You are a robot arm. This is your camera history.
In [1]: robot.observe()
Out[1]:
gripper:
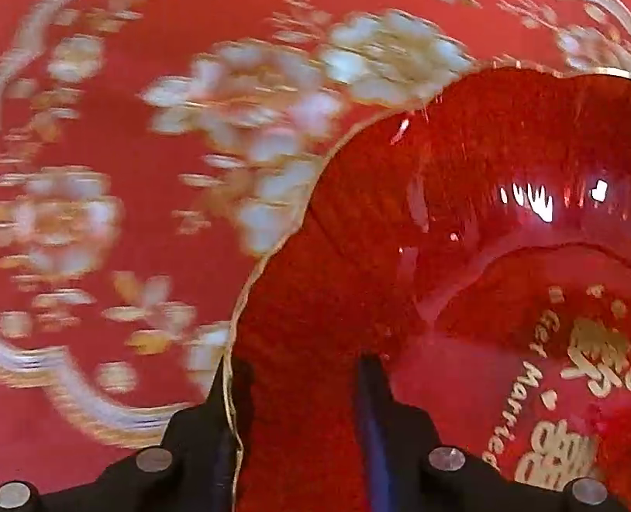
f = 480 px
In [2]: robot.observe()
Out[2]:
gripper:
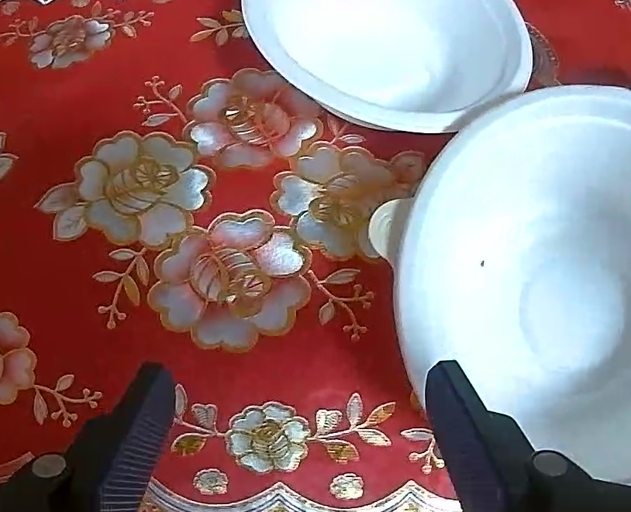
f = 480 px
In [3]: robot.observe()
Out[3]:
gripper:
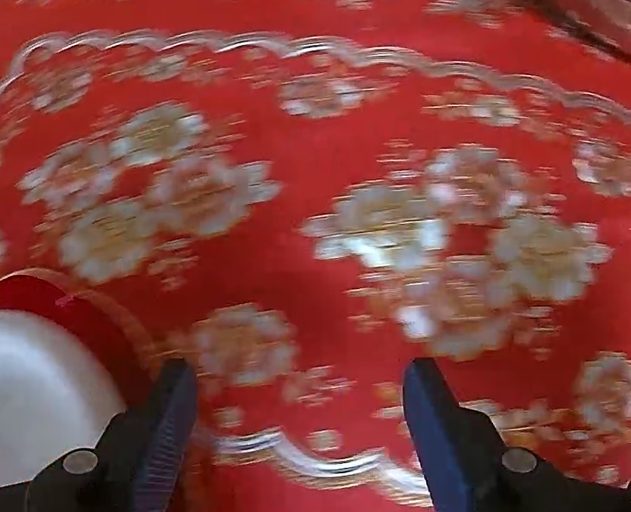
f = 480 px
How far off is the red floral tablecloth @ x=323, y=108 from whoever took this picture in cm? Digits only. 29.8
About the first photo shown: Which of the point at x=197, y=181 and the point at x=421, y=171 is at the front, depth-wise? point at x=421, y=171
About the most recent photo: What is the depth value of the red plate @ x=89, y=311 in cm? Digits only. 19.8
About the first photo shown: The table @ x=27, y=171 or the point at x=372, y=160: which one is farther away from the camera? table @ x=27, y=171
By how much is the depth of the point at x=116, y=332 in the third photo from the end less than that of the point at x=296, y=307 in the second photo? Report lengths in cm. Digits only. 2.9
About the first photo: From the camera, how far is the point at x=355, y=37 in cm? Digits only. 19.0
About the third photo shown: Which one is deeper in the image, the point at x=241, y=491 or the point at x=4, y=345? point at x=241, y=491
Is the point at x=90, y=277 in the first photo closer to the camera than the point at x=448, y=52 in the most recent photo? Yes
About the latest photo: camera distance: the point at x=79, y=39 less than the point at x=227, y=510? No
